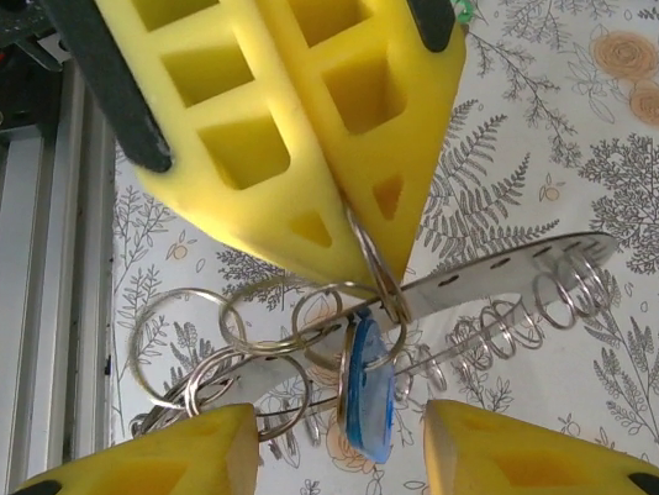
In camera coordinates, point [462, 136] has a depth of 28 centimetres.
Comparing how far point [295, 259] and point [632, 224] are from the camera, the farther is point [632, 224].
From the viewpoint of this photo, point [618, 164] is 26 centimetres away.
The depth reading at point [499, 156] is 27 centimetres.
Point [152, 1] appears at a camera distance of 7 centimetres.
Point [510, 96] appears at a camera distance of 29 centimetres.
